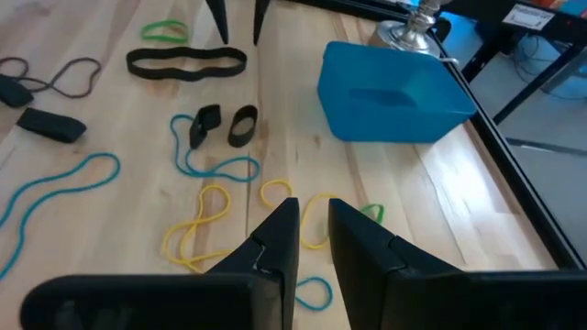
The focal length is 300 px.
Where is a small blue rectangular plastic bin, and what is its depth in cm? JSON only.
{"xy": [406, 96], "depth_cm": 47.6}
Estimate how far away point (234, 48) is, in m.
0.444
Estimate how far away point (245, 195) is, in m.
0.296
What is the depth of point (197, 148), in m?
0.315
